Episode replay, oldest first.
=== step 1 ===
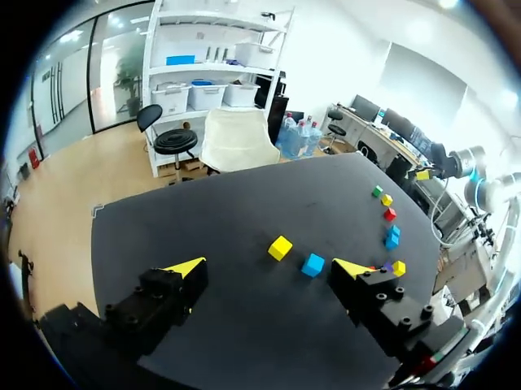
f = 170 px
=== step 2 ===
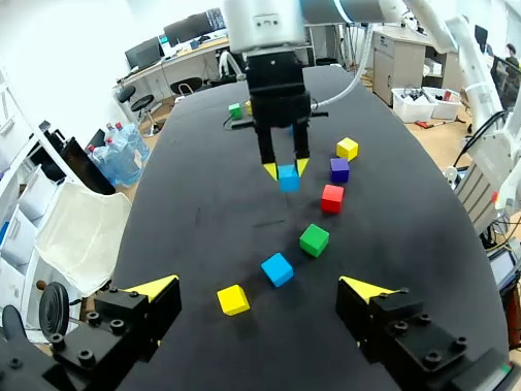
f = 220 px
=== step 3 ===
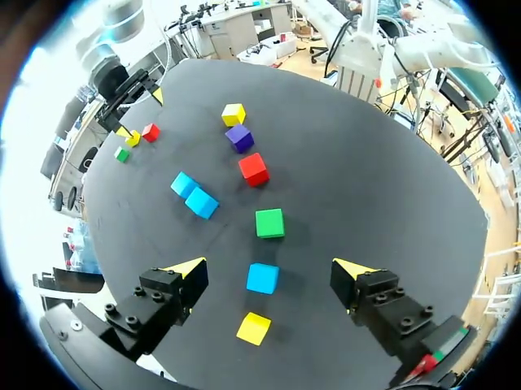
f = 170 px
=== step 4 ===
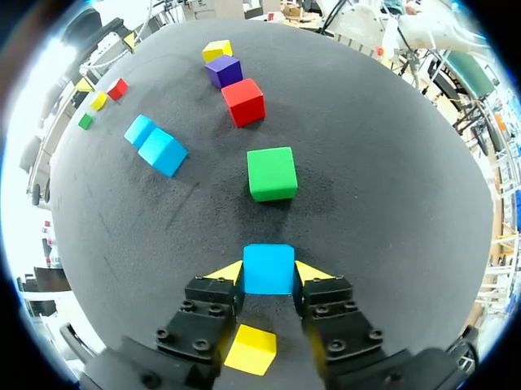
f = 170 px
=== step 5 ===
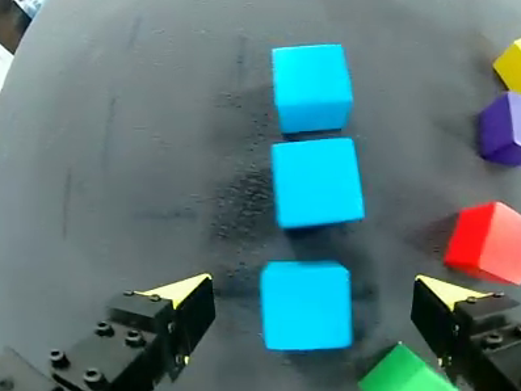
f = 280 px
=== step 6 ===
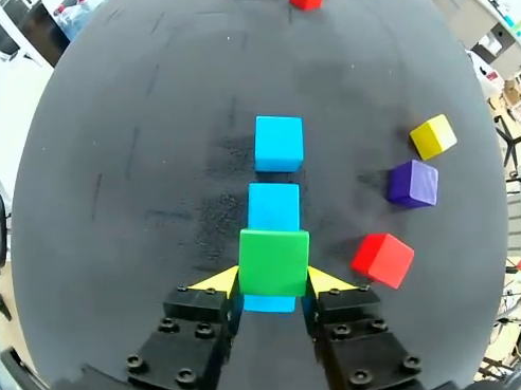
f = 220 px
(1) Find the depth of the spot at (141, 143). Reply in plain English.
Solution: The depth is 0.166 meters.
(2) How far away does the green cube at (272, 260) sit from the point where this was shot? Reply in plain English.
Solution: Estimated at 0.091 meters.
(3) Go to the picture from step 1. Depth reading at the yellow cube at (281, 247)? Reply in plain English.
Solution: Its depth is about 0.302 meters.
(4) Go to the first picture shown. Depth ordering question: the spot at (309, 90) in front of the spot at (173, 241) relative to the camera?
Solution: no
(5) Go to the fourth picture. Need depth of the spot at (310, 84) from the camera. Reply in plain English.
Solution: 0.163 meters, roughly.
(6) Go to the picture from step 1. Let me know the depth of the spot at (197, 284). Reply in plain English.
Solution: The depth is 0.089 meters.
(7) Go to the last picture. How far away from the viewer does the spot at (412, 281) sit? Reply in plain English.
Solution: It's 0.152 meters away.
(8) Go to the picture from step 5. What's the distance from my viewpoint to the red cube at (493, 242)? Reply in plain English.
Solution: The red cube at (493, 242) sits about 0.081 meters away.
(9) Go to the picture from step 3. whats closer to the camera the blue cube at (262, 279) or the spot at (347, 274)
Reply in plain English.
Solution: Going with the spot at (347, 274).
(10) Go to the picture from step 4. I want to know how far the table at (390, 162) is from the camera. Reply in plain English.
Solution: I'd estimate 0.138 meters.
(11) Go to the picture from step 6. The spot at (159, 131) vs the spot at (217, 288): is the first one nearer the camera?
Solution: no
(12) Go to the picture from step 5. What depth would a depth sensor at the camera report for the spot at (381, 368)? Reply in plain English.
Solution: Estimated at 0.102 meters.
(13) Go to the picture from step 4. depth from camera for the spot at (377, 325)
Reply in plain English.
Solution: It's 0.102 meters away.
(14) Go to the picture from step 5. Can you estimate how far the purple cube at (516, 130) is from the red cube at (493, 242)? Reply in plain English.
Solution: 0.057 meters or so.
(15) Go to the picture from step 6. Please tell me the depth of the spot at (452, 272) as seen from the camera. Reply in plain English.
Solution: Roughly 0.153 meters from the viewpoint.
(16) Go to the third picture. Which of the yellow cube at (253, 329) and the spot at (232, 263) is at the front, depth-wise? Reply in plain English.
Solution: The yellow cube at (253, 329) is closer to the camera.
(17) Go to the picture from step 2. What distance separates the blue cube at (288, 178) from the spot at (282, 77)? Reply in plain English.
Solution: I'd say 0.156 meters.
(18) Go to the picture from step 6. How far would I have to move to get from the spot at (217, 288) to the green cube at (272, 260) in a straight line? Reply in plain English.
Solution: ~0.026 meters
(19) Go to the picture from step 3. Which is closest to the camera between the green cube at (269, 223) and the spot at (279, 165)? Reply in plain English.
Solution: The green cube at (269, 223) is nearer.
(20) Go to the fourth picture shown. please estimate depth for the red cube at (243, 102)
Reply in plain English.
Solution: The red cube at (243, 102) sits about 0.123 meters away.
